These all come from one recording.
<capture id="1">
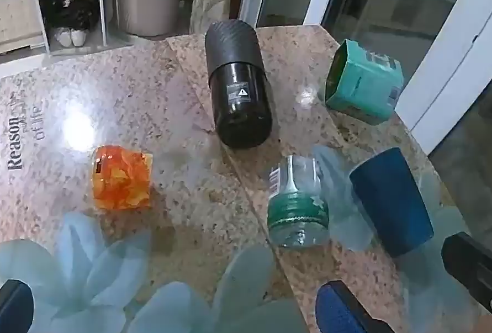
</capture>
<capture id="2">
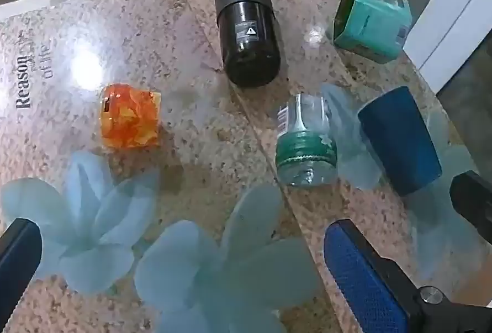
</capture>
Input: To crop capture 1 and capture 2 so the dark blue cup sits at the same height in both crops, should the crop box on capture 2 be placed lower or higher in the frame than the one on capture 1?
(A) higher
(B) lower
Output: A
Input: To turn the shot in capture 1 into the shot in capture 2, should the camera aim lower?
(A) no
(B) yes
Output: B
